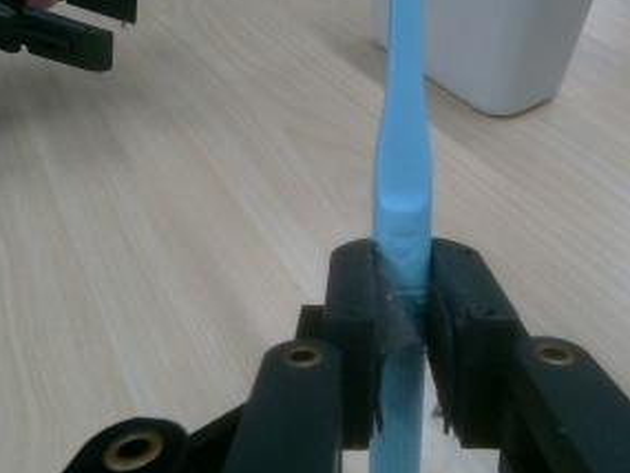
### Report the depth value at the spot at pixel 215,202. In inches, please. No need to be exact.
10

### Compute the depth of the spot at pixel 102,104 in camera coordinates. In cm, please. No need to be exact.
33

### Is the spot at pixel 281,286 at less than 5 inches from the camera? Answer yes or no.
no

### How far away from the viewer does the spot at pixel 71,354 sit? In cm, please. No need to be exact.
21

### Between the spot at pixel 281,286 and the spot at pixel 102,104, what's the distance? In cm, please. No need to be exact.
20

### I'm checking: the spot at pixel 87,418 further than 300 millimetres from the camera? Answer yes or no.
no

